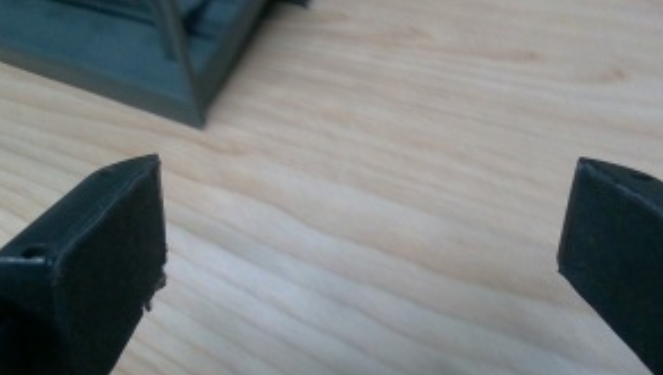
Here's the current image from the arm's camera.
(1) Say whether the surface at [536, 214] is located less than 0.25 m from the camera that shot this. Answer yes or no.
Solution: Yes
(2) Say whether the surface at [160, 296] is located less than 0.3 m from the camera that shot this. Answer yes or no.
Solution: Yes
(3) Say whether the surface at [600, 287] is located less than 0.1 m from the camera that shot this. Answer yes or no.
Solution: Yes
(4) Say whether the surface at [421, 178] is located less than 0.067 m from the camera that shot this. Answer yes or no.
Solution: No
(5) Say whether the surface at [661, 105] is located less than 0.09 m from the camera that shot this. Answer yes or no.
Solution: No
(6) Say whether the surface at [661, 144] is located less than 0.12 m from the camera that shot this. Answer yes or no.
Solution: No
